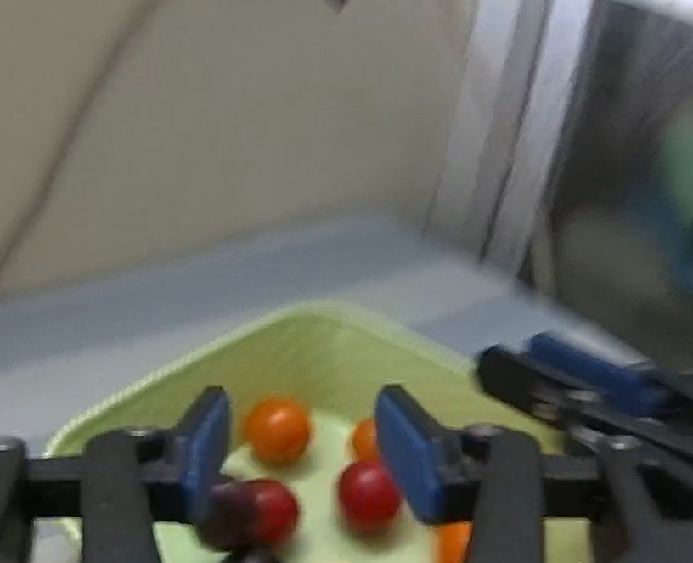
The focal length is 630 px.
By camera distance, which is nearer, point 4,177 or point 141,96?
point 4,177

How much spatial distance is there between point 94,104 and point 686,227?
1.538 ft

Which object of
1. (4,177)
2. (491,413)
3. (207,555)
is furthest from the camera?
(4,177)

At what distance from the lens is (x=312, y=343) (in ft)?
0.99

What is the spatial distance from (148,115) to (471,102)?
0.998 ft

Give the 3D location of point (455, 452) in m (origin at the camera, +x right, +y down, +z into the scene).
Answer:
(0.019, 0.030, 0.106)

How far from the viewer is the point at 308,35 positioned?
428mm

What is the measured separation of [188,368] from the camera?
249 millimetres

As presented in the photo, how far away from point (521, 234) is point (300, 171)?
0.777ft

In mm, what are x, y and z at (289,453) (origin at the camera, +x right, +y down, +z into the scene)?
(-24, 75, 269)

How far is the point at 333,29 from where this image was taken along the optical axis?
0.44 meters

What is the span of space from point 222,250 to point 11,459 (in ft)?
1.25

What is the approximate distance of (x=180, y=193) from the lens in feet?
1.39

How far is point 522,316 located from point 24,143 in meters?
0.34

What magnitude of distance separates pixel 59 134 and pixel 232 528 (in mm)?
256

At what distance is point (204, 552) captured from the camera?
0.748ft

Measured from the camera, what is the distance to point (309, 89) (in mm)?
452

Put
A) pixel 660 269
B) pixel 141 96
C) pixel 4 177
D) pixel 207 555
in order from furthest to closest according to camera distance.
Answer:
pixel 660 269 → pixel 141 96 → pixel 4 177 → pixel 207 555

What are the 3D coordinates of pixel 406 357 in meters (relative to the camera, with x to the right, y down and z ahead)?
(0.028, 0.035, 0.291)

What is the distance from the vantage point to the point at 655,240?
20.25 inches

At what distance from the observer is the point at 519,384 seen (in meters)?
0.20

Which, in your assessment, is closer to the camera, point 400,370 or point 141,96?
point 400,370

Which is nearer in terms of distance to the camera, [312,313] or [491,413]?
[491,413]
